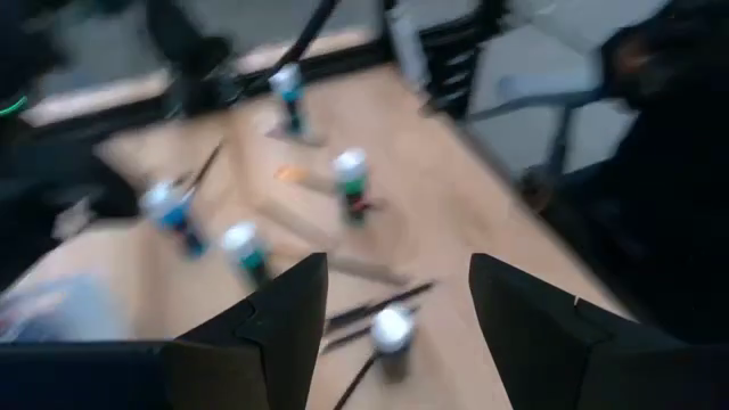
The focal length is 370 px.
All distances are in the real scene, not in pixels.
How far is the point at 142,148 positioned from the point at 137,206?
0.467 m

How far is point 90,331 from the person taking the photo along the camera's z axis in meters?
0.393

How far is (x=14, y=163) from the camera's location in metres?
0.161

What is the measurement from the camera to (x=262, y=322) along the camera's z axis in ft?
0.217

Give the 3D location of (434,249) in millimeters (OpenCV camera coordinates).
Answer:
(79, 49, 438)

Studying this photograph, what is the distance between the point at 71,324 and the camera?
14.83 inches

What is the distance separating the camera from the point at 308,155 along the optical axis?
561 mm

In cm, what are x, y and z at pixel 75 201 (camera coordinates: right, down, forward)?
(-15.1, -0.4, 18.8)

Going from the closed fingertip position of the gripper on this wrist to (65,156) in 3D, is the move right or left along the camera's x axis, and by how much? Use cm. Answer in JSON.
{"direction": "left", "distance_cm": 14.7}

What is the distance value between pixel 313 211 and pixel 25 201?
0.328m

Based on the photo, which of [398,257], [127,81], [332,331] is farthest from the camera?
[127,81]

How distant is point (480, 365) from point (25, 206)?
35.6 centimetres

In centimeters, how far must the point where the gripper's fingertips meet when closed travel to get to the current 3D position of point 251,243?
27.4

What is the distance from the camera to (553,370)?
67 millimetres

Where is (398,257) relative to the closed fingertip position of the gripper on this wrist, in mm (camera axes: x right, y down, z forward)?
(26, 39, 324)

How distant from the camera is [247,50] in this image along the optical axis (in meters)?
0.780

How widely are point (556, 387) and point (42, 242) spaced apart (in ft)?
0.801

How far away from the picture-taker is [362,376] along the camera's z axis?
34.9cm

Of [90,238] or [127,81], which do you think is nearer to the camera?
[90,238]

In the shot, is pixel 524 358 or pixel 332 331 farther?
pixel 332 331

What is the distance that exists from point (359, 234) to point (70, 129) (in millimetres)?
541

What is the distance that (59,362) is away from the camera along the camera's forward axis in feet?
0.115

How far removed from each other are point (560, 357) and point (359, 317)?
1.103 feet

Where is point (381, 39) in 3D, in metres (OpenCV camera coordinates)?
(0.026, -0.325, 0.707)

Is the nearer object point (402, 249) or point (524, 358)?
point (524, 358)

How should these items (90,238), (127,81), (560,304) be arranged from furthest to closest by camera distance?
(127,81), (90,238), (560,304)

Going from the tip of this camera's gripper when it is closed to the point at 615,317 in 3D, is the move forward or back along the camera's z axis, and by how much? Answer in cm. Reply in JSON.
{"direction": "back", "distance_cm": 4.4}
